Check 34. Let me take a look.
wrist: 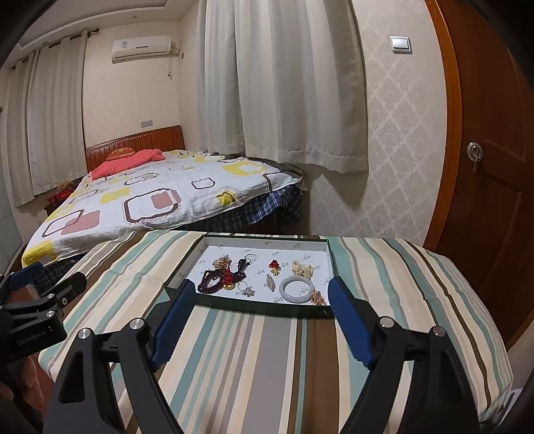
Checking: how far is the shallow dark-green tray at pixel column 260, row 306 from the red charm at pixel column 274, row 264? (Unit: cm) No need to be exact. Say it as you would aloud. thirteen centimetres
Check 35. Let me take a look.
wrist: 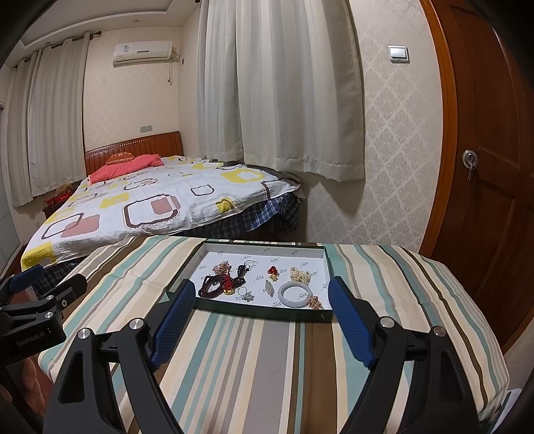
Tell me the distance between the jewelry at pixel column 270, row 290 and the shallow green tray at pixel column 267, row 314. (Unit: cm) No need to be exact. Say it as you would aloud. eight centimetres
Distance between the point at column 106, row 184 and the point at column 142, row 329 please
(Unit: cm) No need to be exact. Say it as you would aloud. one hundred ninety-three centimetres
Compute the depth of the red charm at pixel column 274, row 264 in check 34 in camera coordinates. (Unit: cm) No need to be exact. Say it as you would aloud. forty-five centimetres
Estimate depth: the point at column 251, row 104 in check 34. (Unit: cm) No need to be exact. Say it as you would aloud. one hundred nine centimetres
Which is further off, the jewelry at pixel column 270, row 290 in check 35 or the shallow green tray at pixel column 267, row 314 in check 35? the jewelry
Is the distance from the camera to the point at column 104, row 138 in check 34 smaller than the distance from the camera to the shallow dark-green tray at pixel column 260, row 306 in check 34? no
